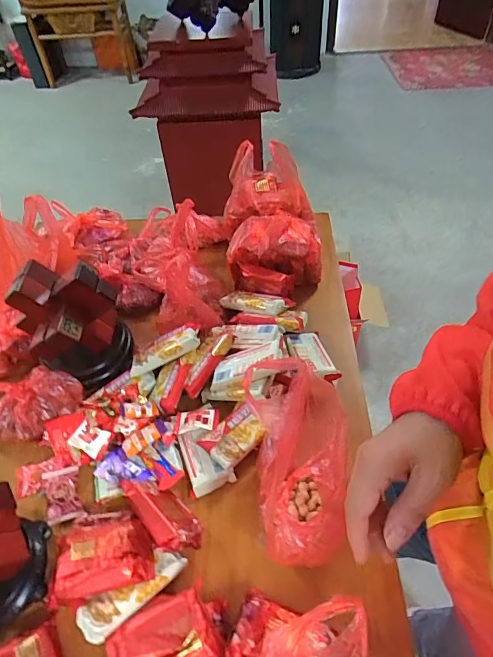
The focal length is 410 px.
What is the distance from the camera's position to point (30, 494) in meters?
0.638

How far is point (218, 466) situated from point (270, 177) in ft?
2.288

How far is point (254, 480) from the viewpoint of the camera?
63.6cm

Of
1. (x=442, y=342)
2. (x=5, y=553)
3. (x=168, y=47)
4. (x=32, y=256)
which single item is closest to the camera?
(x=442, y=342)

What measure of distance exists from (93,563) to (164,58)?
1.409 metres

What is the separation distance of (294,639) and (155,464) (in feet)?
1.055

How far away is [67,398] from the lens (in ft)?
2.256

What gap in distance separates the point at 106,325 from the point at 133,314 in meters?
0.144

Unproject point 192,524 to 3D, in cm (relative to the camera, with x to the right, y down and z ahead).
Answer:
(-7.5, 27.1, 57.0)

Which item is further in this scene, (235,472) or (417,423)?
(235,472)

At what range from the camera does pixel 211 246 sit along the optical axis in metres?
1.043

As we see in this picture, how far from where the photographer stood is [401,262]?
7.548 feet

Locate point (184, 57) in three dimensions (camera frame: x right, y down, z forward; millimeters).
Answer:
(-199, -873, 1324)

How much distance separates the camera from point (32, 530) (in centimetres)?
57.6

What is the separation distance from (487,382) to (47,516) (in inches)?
24.06

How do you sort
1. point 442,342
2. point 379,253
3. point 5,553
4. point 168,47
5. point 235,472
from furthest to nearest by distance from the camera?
point 379,253 > point 168,47 > point 235,472 > point 5,553 > point 442,342

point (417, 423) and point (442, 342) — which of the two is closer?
point (417, 423)

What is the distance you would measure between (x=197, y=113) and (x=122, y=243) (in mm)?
730

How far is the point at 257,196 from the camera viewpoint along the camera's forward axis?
948mm

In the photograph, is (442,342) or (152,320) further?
(152,320)

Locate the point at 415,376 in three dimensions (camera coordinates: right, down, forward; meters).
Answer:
(0.154, 0.044, 0.374)

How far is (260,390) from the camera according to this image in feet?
2.162

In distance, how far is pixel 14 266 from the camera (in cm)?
82.7
